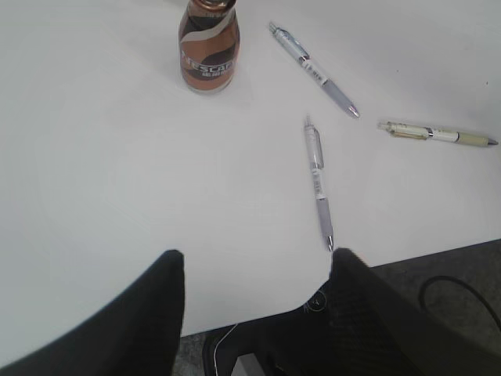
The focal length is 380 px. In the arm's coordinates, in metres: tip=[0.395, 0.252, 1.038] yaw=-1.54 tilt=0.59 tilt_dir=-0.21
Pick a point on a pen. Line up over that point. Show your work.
Pen: at (282, 35)
Spot straight below the gripper: (210, 262)
Gap right in the image ≈ 0.076 m
Gap up in the image ≈ 0.257 m
Image right, in the arm's axes = (cos(yaw), sin(yaw)) = (cos(-1.54), sin(-1.54)) = (0.031, -1.000)
Image up, in the arm's axes = (-sin(yaw), cos(yaw)) = (1.000, 0.031)
Move = gap right · image right + gap up · image up = 0.076 · (0.031, -1.000) + 0.257 · (1.000, 0.031) = (0.259, -0.068) m
Goal = tip + move = (0.395, 0.252) + (0.259, -0.068) = (0.654, 0.184) m
Length of the move = √(0.259² + (-0.068)²) = 0.268 m
Lined up before the move (within 0.02 m)? 0.268 ≥ 0.02, so no
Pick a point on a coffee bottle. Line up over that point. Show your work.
Coffee bottle: at (209, 33)
Spot straight below the gripper: (210, 262)
Gap right in the image ≈ -0.011 m
Gap up in the image ≈ 0.187 m
Image right, in the arm's axes = (cos(yaw), sin(yaw)) = (cos(-1.54), sin(-1.54)) = (0.031, -1.000)
Image up, in the arm's axes = (-sin(yaw), cos(yaw)) = (1.000, 0.031)
Move = gap right · image right + gap up · image up = -0.011 · (0.031, -1.000) + 0.187 · (1.000, 0.031) = (0.187, 0.017) m
Goal = tip + move = (0.395, 0.252) + (0.187, 0.017) = (0.582, 0.269) m
Length of the move = √(0.187² + 0.017²) = 0.188 m
Lined up before the move (within 0.02 m)? 0.188 ≥ 0.02, so no
